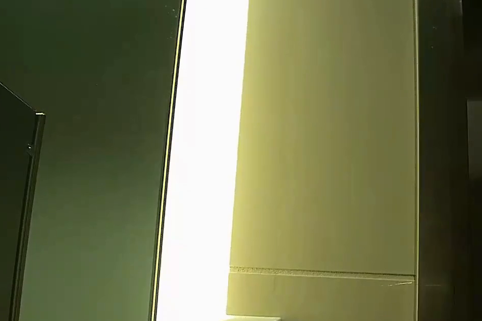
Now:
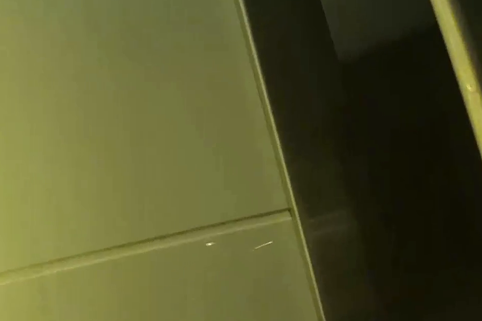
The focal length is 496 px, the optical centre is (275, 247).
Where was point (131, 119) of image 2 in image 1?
[341, 205]
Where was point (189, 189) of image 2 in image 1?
[362, 250]
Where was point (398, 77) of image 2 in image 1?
out of view
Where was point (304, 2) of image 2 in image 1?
[455, 157]
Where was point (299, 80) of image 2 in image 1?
[439, 203]
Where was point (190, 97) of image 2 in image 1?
[375, 200]
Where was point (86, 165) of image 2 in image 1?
[312, 224]
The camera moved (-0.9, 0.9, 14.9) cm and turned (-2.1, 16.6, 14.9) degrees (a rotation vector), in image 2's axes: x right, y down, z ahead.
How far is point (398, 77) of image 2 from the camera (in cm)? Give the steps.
Match in image 1: out of view, so can't triangulate
Estimated depth ≈ 19.5 cm
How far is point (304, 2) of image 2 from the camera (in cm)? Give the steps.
Match in image 1: (455, 157)
Lens distortion: too large to triangulate
Estimated depth ≈ 19.0 cm
